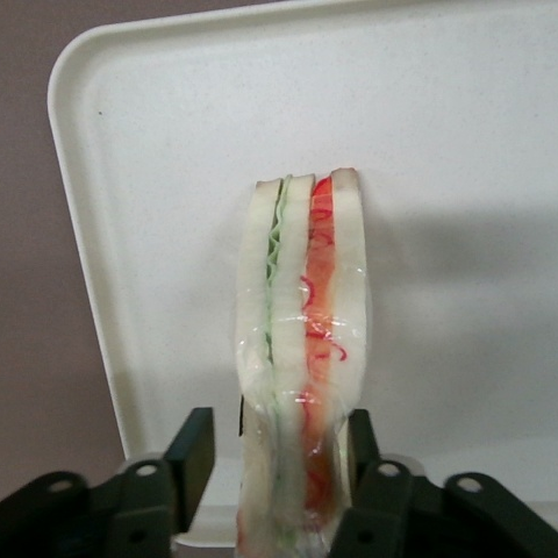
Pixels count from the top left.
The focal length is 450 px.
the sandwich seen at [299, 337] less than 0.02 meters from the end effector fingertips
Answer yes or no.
no
